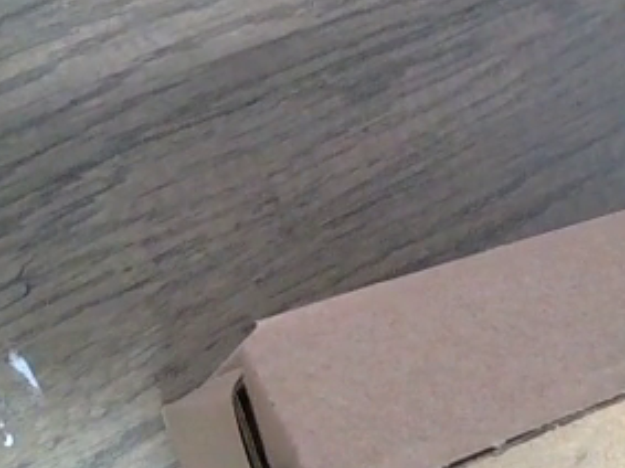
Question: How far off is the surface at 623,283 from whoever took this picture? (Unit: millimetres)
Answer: 123 mm

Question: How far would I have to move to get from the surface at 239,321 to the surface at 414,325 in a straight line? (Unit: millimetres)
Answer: 128 mm

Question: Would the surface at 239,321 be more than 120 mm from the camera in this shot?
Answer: yes

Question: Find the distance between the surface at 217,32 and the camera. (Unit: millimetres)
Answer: 250 mm

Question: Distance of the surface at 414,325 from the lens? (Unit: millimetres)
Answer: 111 mm

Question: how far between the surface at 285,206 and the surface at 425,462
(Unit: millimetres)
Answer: 158 mm

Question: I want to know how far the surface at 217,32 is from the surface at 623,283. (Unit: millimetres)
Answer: 161 mm

